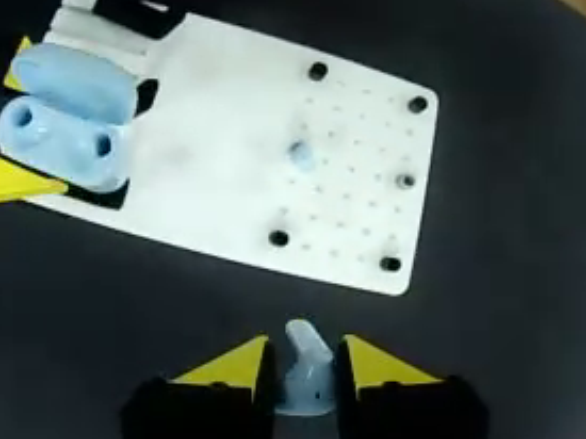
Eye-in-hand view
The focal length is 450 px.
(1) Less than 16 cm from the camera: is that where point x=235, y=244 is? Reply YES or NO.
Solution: NO
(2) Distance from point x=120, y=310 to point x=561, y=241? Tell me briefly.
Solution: About 36.5 cm, straight-line.
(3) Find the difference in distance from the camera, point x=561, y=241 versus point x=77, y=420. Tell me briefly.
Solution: Roughly 9.5 cm farther from the camera.
